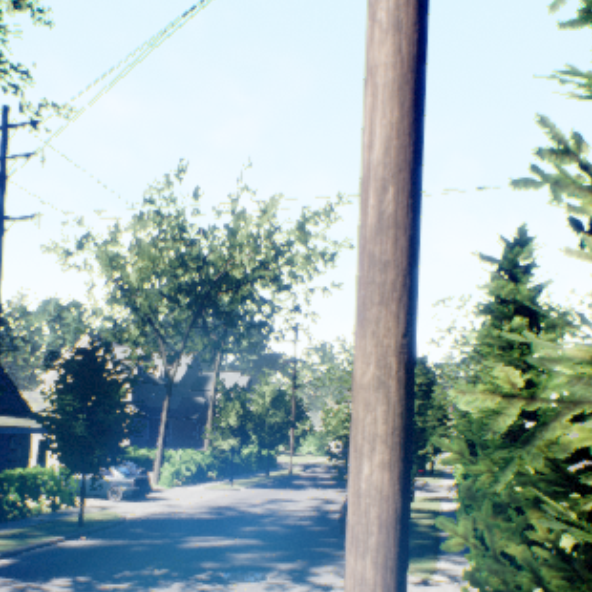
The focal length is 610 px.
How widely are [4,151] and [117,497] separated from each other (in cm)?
1590

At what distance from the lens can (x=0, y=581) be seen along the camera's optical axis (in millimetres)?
12195

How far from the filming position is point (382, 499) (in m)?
2.01

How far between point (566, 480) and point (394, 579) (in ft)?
9.53

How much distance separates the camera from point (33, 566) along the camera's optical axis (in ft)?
45.1

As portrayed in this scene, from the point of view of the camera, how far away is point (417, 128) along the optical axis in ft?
7.60

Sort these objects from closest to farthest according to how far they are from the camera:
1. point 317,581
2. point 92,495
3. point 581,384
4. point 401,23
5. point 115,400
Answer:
point 401,23, point 581,384, point 317,581, point 115,400, point 92,495

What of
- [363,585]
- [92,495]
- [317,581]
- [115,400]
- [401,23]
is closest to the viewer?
[363,585]

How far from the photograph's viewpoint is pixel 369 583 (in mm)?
1954

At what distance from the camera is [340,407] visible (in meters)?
74.9

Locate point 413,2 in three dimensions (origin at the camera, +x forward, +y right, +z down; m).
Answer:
(2.39, 0.38, -0.96)

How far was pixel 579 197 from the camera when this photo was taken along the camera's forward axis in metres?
4.50

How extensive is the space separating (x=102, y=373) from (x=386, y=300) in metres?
19.3

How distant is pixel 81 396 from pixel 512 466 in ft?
59.3

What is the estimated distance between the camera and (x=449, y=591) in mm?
13881

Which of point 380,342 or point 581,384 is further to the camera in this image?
point 581,384

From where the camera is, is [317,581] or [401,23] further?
[317,581]

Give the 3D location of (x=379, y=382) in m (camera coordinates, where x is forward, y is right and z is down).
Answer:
(2.10, 0.27, 0.31)

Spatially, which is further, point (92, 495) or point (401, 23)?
point (92, 495)

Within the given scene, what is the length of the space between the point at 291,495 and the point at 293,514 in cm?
735

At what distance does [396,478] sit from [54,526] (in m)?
20.0

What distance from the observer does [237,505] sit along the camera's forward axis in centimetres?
2731

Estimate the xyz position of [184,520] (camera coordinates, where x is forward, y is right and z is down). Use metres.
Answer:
(21.99, -4.29, 8.65)
